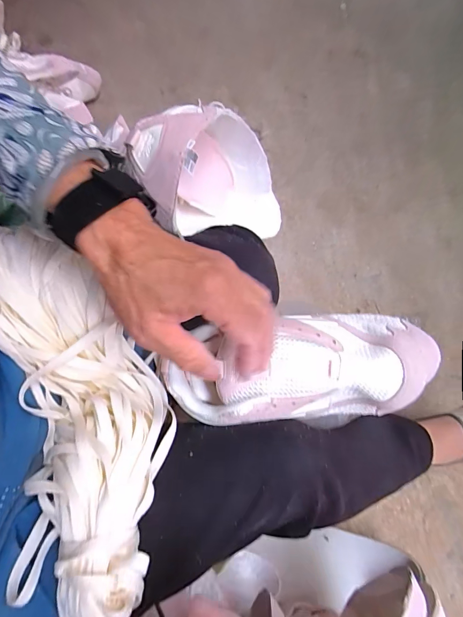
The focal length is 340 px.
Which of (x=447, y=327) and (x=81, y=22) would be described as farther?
(x=81, y=22)

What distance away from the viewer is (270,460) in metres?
0.278

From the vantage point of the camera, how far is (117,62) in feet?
4.034

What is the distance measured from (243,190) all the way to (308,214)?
39.2cm

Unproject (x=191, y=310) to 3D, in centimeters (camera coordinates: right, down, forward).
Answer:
(-2.4, 0.1, 20.2)

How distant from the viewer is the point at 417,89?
3.322 feet

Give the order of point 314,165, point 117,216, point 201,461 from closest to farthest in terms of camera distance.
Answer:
point 117,216 < point 201,461 < point 314,165

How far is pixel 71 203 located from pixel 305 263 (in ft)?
1.976

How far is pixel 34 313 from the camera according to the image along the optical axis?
0.272 metres

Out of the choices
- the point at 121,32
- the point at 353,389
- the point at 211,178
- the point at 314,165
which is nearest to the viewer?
the point at 353,389

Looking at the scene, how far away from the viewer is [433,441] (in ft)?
1.775

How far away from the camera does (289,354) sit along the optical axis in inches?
11.81

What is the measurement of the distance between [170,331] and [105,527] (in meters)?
0.139

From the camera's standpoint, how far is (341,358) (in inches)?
11.87

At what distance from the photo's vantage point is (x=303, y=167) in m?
0.822

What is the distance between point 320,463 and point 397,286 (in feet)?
1.837

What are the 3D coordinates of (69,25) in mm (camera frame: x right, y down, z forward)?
(-575, -1007, 1211)

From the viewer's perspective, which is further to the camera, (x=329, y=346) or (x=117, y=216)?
(x=329, y=346)

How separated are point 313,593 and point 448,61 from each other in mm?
1311

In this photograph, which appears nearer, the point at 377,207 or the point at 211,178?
the point at 211,178

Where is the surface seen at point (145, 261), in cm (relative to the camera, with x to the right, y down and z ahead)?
(-5.0, -2.7, 19.7)

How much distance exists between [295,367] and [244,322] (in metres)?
0.117

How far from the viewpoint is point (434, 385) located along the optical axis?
0.699m
